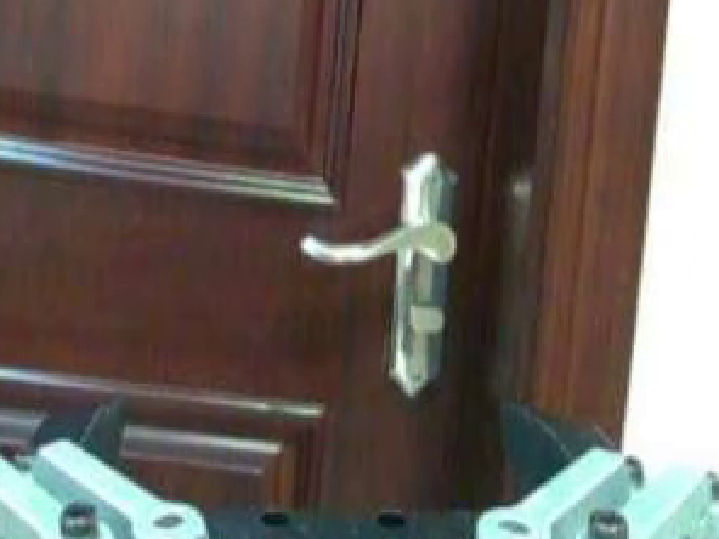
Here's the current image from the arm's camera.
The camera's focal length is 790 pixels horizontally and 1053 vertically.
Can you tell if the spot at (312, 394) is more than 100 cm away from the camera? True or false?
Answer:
false
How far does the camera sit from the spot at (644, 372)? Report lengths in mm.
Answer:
589 mm
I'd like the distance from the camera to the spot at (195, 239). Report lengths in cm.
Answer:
61.8 cm
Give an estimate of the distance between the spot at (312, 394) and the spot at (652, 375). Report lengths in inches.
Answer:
9.9 in
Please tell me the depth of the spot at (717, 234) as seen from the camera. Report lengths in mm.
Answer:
587 mm
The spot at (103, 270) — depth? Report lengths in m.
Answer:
0.610 m
